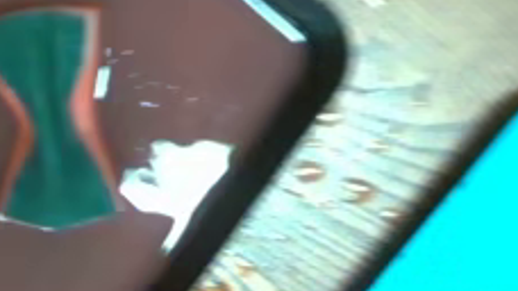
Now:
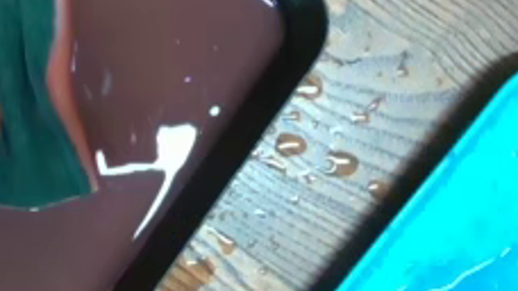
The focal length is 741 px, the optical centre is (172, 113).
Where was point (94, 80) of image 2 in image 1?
[119, 104]
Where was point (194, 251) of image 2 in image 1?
[212, 273]
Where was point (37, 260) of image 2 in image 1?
[59, 279]
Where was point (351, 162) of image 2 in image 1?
[367, 189]
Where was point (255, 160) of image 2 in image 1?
[274, 185]
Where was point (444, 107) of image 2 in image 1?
[458, 138]
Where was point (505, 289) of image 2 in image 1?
out of view
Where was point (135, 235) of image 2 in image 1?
[156, 256]
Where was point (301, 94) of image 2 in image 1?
[320, 122]
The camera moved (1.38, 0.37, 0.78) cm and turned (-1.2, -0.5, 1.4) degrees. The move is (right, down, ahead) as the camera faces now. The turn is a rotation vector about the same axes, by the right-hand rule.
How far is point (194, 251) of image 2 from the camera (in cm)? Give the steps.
Same point in image 1: (212, 273)
Lens distortion: small
Corrected for the turn = (212, 273) rotated by (1.2, 0.5, -1.4) degrees = (222, 256)
Parallax in x = 222 - 194 = 28 px
Pixels from centre = 222 - 172 = 50 px
Depth = (focal length × move right - pixels from centre × move ahead) / parallax = (741 × 1.38 - 50 × 0.78) / 28 = (1022.58 - 39) / 28 = 983.58 / 28 = 35.1 cm
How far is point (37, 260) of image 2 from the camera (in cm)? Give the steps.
Same point in image 1: (59, 279)
Lens distortion: small
Corrected for the turn = (59, 279) rotated by (1.2, 0.5, -1.4) degrees = (70, 265)
Parallax in x = 70 - 37 = 33 px
Pixels from centre = 70 - 172 = -102 px
Depth = (focal length × move right - pixels from centre × move ahead) / parallax = (741 × 1.38 - (-102) × 0.78) / 33 = (1022.58 - (-79.56)) / 33 = 1102.14 / 33 = 33.4 cm
